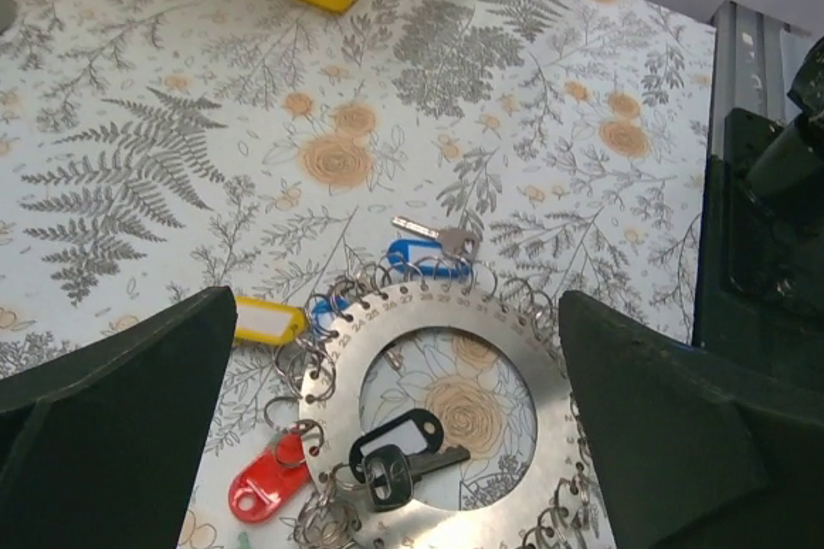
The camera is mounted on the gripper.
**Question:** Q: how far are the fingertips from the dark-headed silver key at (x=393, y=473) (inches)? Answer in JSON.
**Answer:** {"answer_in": 4.7}

